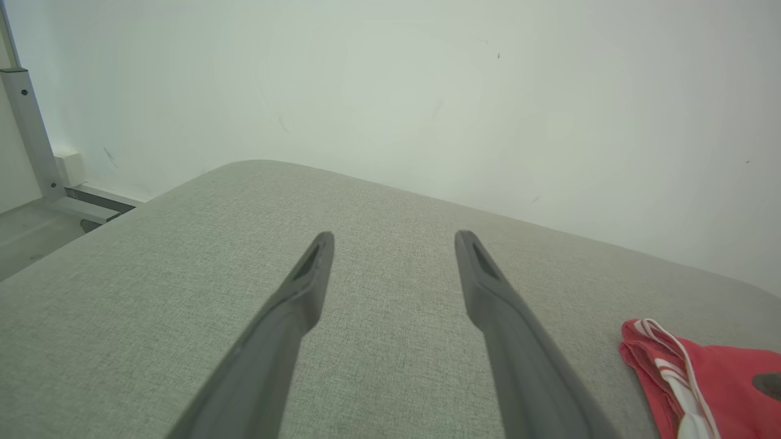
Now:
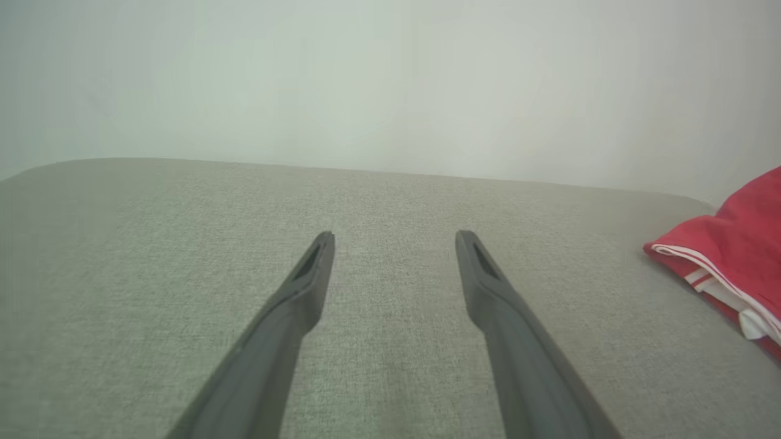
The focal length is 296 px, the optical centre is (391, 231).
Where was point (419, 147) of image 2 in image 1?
[508, 196]
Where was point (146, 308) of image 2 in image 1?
[357, 260]
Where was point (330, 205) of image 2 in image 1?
[451, 226]
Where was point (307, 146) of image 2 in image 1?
[418, 179]
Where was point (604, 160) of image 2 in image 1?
[679, 239]
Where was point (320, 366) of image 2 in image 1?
[459, 313]
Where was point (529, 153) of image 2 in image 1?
[606, 219]
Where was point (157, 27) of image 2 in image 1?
[339, 80]
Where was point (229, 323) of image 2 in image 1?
[405, 279]
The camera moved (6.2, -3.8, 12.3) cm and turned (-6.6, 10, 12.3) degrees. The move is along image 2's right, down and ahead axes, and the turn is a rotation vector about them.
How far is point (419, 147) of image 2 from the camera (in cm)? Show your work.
In image 1: (508, 196)
Lens distortion: small
With the camera's turn undone = (508, 196) rotated by (6.6, -10, -12.3) degrees = (441, 145)
Disparity in x = 441 − 419 = 22 px
Pixels from centre = 441 − 391 = 50 px
Depth = (focal length × move right − pixels from centre × move ahead) ÷ disparity = (296 × 6.2 − 50 × 12.3) ÷ 22 = (1835.2 − 615) ÷ 22 = 1220.2 ÷ 22 = 55.5 cm
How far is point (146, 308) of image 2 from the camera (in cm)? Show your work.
In image 1: (357, 260)
Lens distortion: too large to triangulate
Depth by eye ≈ 16.7 cm
